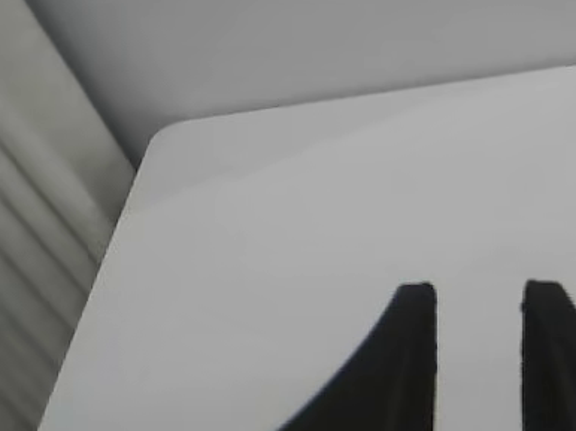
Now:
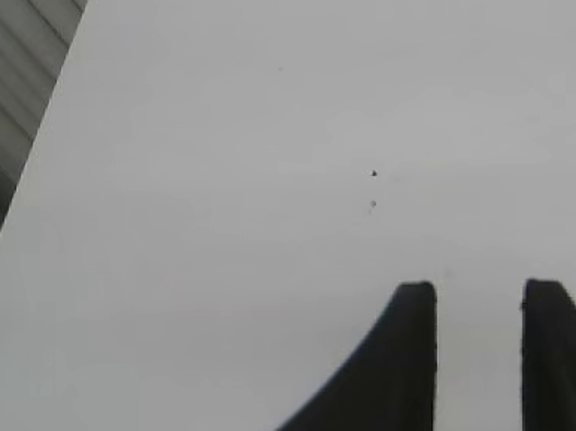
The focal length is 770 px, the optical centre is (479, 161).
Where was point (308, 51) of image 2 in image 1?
[305, 335]
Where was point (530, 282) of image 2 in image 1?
on the gripper
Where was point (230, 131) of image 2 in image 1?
[228, 429]
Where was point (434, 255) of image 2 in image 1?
out of view
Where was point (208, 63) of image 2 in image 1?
[206, 353]
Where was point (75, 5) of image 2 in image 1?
[75, 289]
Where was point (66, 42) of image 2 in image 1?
[64, 327]
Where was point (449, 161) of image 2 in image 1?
out of view
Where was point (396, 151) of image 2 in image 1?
out of view
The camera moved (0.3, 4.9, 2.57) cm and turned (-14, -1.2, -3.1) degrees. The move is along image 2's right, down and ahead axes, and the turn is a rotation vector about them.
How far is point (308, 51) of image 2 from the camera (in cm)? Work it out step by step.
Match in image 1: (305, 335)
Lens distortion: small
With the camera's turn undone = (305, 335) rotated by (14, 1.2, 3.1) degrees = (322, 135)
Parallax in y = 135 - 51 = 84 px
Pixels from centre = 135 - 161 = -26 px
Depth = (focal length * move down - pixels from centre * move ahead) / parallax = (770 * 4.9 - (-26) * 2.57) / 84 = (3773 - (-66.82)) / 84 = 3839.82 / 84 = 45.7 cm
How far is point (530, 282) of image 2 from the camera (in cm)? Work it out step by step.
Match in image 1: it moves with the camera, so can't triangulate
Depth: about 36.3 cm
